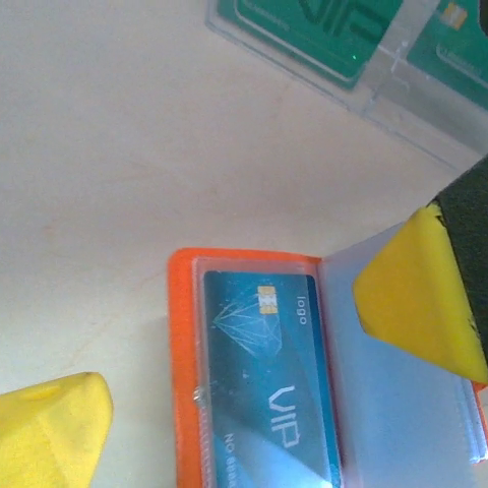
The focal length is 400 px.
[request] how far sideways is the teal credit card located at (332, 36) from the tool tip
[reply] Right: 1.3 cm
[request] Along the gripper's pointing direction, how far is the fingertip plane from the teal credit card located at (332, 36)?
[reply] 16.5 cm
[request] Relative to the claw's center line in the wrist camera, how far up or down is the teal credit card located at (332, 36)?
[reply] Up: 8.0 cm
